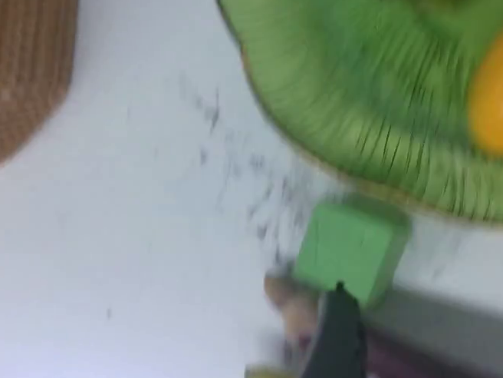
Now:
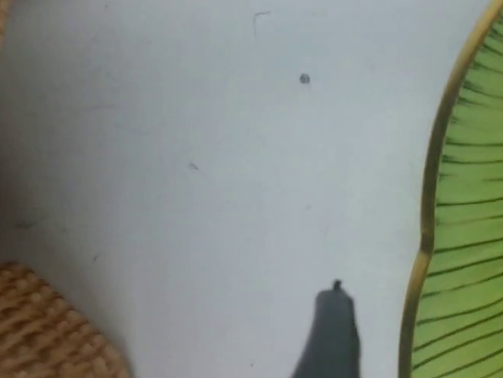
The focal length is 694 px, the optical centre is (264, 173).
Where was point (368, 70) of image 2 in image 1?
out of view
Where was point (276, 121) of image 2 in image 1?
out of view
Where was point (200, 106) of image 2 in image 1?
out of view
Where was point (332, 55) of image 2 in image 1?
out of view
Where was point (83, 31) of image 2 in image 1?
out of view
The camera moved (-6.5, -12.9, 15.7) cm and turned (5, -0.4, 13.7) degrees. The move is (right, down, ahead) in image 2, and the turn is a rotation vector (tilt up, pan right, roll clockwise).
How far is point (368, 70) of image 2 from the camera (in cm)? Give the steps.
Same point in image 1: out of view, so can't triangulate
Depth by eye ~ 21.0 cm
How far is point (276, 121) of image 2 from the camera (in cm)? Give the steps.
Same point in image 1: out of view, so can't triangulate
Depth by eye ~ 22.2 cm
